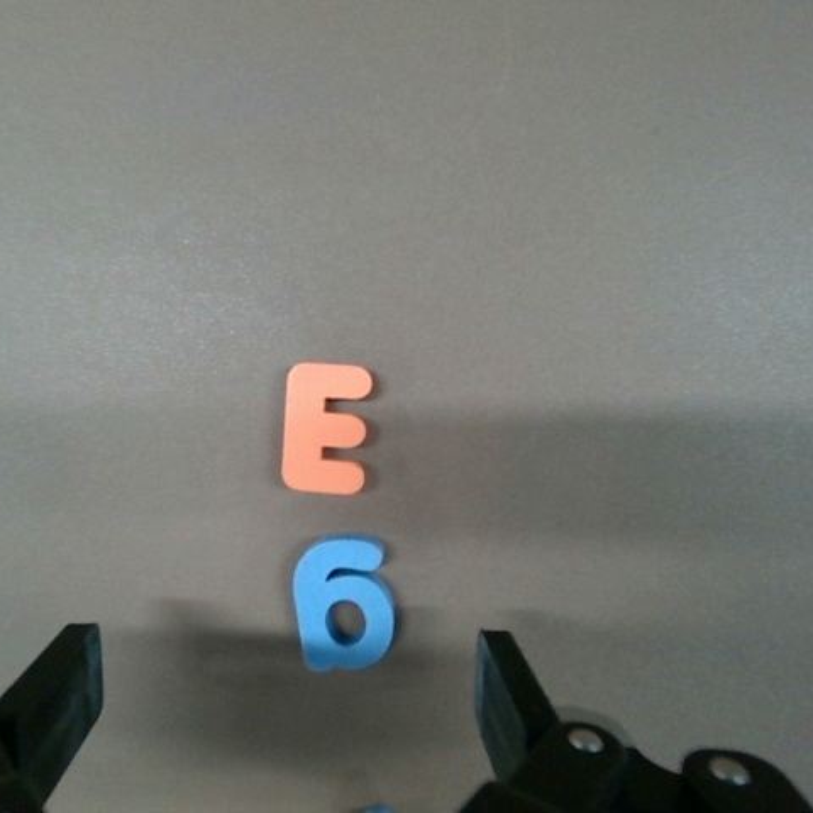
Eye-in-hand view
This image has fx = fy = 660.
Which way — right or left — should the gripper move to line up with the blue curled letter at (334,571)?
right
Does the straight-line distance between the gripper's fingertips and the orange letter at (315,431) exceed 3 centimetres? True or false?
True.
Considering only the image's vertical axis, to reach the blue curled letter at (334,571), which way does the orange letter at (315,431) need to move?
down
